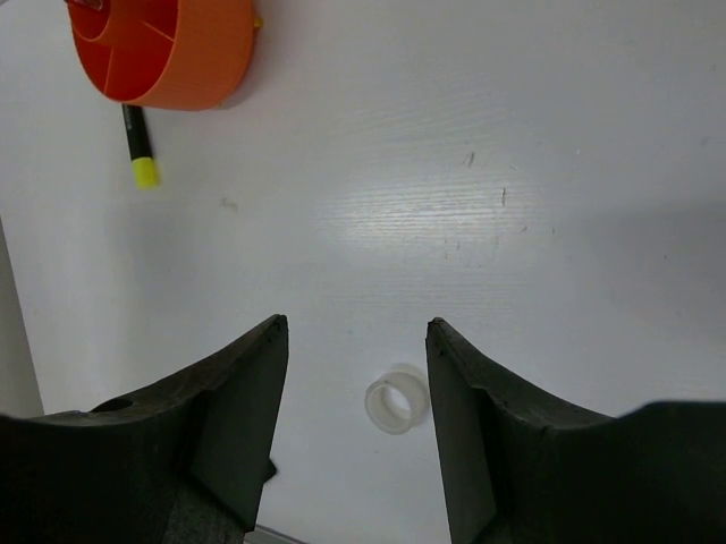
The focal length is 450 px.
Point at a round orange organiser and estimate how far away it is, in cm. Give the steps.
Pixel: (157, 53)
Endpoints: (78, 54), (251, 54)
Span in pixels = 251 - 78 = 173 px
Actual span: about 15.9 cm
Depth = focal length * actual span / span in pixels = 450 * 15.9 / 173 = 41.4 cm
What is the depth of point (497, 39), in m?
0.31
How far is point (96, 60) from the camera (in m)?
0.40
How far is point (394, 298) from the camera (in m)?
0.39
